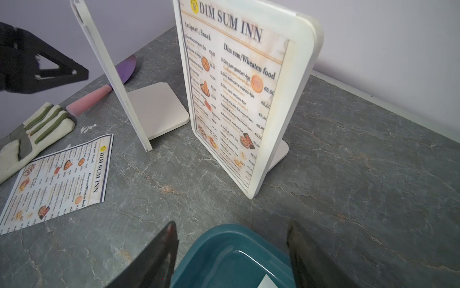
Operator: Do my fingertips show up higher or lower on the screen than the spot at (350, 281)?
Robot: In the image, the fingertips appear higher than the spot at (350, 281).
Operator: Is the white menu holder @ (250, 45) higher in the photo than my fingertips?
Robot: Yes.
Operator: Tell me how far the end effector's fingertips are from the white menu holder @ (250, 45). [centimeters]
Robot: roughly 12 centimeters
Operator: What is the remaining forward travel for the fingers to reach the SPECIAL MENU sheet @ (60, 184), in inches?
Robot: It's 7 inches.
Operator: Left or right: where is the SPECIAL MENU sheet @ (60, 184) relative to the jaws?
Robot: The answer is left.
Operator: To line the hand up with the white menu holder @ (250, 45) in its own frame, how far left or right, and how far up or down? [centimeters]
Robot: Move the gripper 1 centimeter right and 9 centimeters up.
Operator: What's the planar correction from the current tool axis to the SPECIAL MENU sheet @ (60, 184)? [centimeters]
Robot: You'd move 34 centimeters left and 12 centimeters down.
